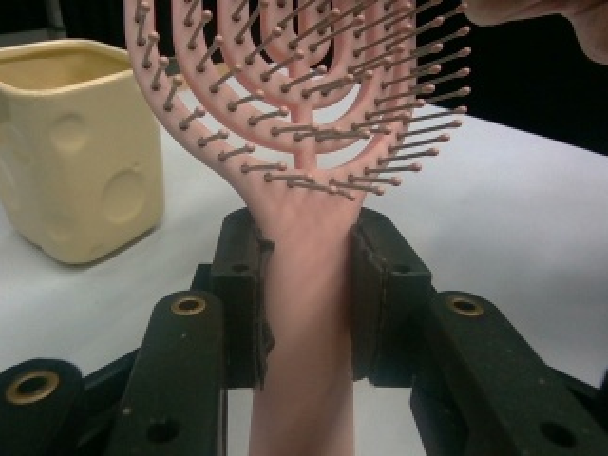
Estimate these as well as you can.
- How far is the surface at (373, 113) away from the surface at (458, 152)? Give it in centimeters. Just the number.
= 38
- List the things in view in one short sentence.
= In view are a pink hairbrush, a yellow container, a black gripper, a white surface and part of a hand.
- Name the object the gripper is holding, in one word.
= Hairbrush
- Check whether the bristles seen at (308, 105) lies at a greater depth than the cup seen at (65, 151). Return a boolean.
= False
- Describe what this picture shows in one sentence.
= A black gripper holds a pink hairbrush by its handle above a white surface, with a pale yellow cup-like container to the left.
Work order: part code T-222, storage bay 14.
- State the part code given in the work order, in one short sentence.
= The part code is T-222.
